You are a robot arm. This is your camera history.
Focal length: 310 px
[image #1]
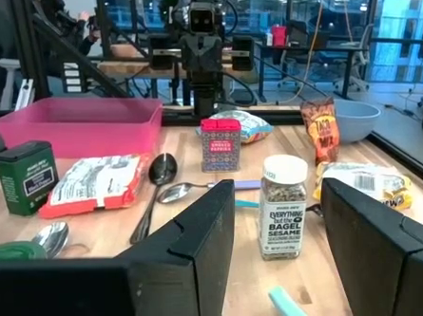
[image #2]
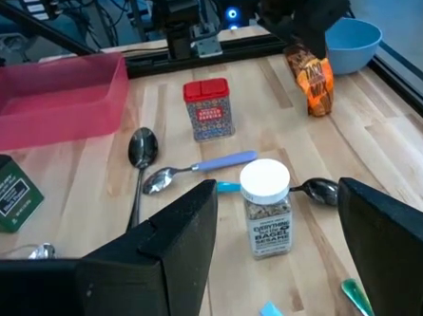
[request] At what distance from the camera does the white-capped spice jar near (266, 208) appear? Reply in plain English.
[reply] 27.6 centimetres or so.
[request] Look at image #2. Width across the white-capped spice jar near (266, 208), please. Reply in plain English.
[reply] roughly 4.1 centimetres
